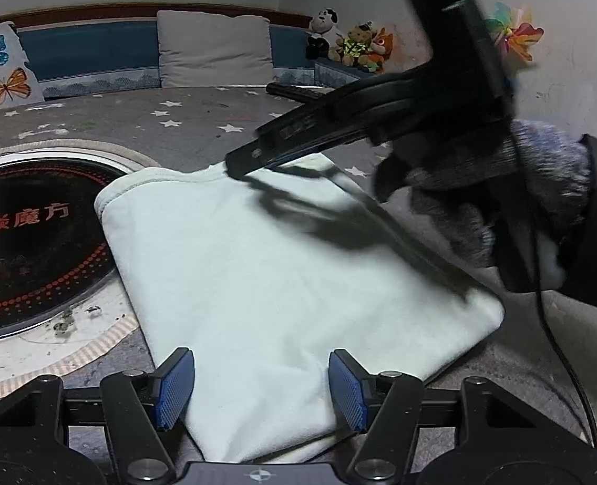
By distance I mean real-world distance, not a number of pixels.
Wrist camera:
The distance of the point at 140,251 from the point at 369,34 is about 207.8cm.
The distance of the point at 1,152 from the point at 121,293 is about 27.0cm.
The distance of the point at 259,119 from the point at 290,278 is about 34.1cm.
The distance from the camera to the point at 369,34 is 187.7cm.
